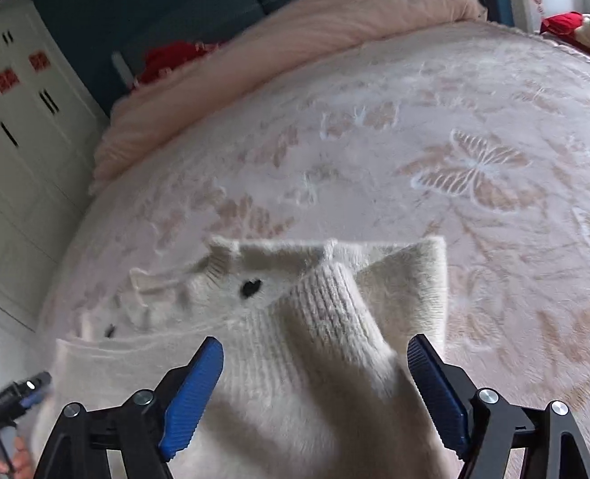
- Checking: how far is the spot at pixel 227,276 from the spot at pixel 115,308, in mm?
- Straight line: 216 millimeters.
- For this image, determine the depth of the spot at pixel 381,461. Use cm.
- It's 9.9 centimeters away.
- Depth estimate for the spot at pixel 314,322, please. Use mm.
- Roughly 145 millimeters.
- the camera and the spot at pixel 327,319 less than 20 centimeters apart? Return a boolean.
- true
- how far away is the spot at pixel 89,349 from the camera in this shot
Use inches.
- Somewhere near 10.7 inches.
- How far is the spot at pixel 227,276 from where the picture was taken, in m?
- The spot at pixel 227,276 sits about 0.246 meters away.
